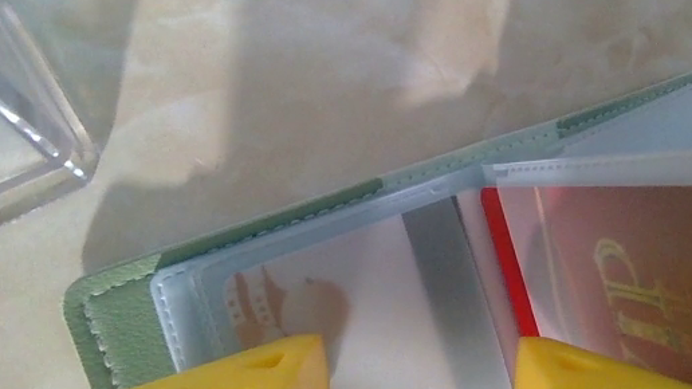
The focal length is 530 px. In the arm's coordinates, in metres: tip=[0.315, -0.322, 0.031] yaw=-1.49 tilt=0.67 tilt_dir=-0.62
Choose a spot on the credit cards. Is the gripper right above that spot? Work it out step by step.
Credit cards: at (652, 286)
Spot straight below the gripper: (396, 347)
Gap right in the picture ≈ 0.018 m
Gap up in the picture ≈ 0.018 m
Picture right, in the arm's axes = (cos(yaw), sin(yaw)) = (cos(-1.49), sin(-1.49)) = (0.081, -0.997)
Picture up, in the arm's axes = (-sin(yaw), cos(yaw)) = (0.997, 0.081)
Move = gap right × picture right + gap up × picture up = 0.018 × (0.081, -0.997) + 0.018 × (0.997, 0.081) = (0.019, -0.016) m
New position = tip + move = (0.315, -0.322) + (0.019, -0.016) = (0.334, -0.338) m
Length of the move = √(0.019² + (-0.016)²) = 0.025 m
Lined up (within 0.02 m)? 0.025 ≥ 0.02, so no
